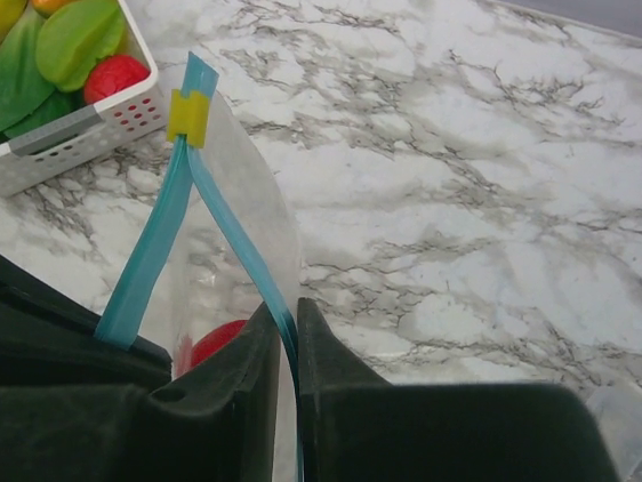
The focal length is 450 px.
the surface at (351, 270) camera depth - 0.436 m.
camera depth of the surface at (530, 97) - 0.491 m.
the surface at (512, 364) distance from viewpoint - 0.413 m.
